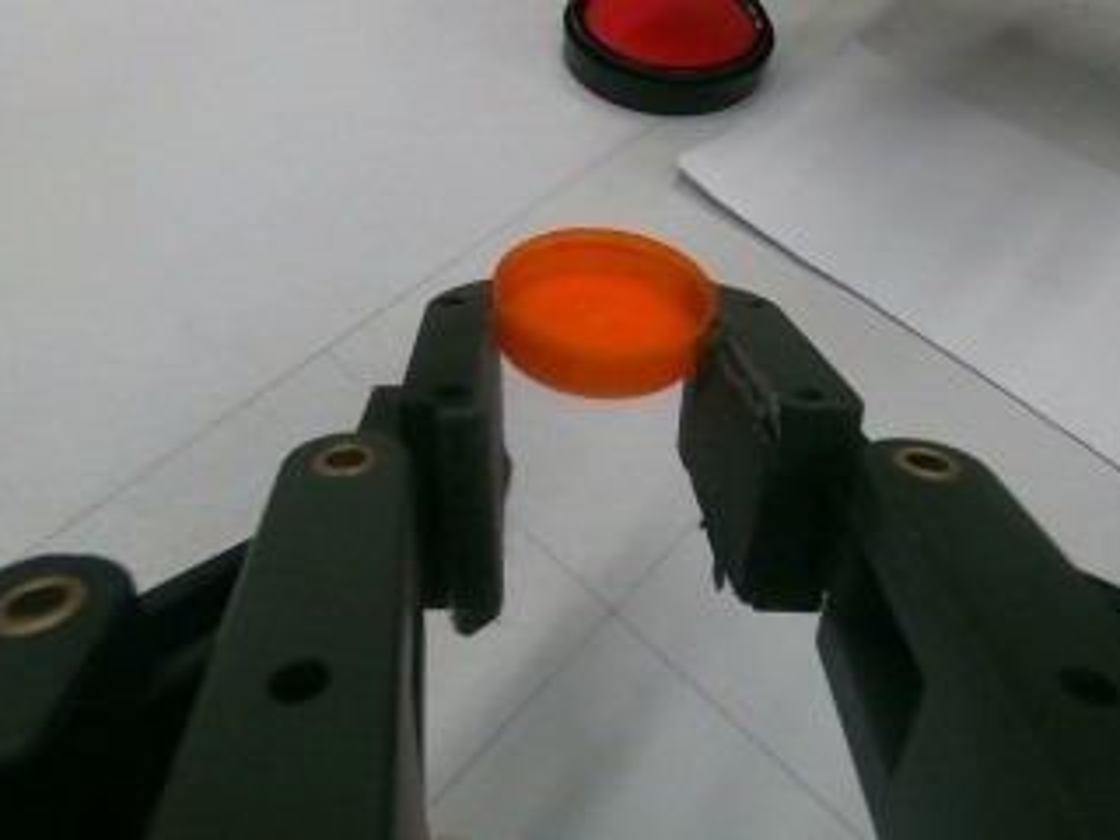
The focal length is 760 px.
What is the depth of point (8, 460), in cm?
16.3
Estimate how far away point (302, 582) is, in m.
0.062
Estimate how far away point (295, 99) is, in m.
0.236
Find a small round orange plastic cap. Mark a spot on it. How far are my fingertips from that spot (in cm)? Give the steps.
Where the fingertips would meet: pixel (576, 387), depth ~ 10.8 cm
Small round orange plastic cap: pixel (607, 299), depth ~ 11.2 cm
Forward = object depth - fingertip depth = 11.2 - 10.8 = 0.4 cm
Right of the fingertips ~ 0.5 cm
Down from the fingertips ~ -1.3 cm
Total distance = sqrt(forward**2 + right**2 + down**2) = sqrt(0.4**2 + 0.5**2 + (-1.3)**2) = 1.4 cm
